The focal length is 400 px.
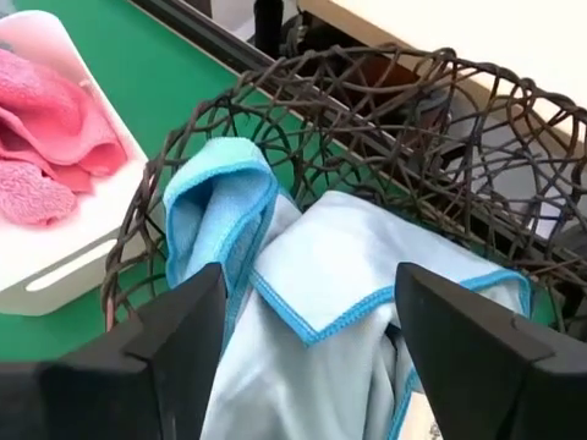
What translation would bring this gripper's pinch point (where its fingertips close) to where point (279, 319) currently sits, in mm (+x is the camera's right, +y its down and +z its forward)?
(-12, 31, 85)

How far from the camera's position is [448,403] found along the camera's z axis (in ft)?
0.272

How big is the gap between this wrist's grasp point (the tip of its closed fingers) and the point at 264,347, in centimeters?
9.1

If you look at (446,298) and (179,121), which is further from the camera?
(179,121)

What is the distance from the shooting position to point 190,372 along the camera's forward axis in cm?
7.2

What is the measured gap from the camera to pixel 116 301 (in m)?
0.183

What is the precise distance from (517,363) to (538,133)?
26.2 centimetres

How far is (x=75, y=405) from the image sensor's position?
0.038 metres

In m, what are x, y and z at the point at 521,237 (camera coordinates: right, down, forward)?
(0.173, 0.013, 0.308)

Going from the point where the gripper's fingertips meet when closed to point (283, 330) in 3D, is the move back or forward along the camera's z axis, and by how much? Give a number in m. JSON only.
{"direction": "forward", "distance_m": 0.083}

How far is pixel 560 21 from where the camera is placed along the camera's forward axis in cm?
42.8

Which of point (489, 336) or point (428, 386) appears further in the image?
point (428, 386)

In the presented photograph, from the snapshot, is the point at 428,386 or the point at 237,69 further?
the point at 237,69

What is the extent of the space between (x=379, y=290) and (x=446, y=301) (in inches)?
3.89

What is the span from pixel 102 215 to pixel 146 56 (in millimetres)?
177

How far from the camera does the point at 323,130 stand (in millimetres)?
298

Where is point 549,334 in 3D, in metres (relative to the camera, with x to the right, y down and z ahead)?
(0.042, 0.019, 0.067)

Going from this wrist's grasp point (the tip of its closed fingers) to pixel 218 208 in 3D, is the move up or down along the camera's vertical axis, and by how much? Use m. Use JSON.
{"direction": "up", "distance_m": 0.024}

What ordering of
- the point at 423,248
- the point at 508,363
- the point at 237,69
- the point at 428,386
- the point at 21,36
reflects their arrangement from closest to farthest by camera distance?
the point at 508,363 → the point at 428,386 → the point at 423,248 → the point at 21,36 → the point at 237,69

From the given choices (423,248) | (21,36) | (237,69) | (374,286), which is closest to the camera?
(374,286)

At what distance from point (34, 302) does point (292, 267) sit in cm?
17.5

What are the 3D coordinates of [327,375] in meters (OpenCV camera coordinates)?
(0.016, 0.074, 0.190)

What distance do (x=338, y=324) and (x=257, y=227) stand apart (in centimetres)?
7.8

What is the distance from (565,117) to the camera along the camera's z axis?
0.835ft

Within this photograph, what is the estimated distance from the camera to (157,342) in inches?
2.45

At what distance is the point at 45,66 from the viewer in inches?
12.13

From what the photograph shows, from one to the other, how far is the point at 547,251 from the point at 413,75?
0.161m
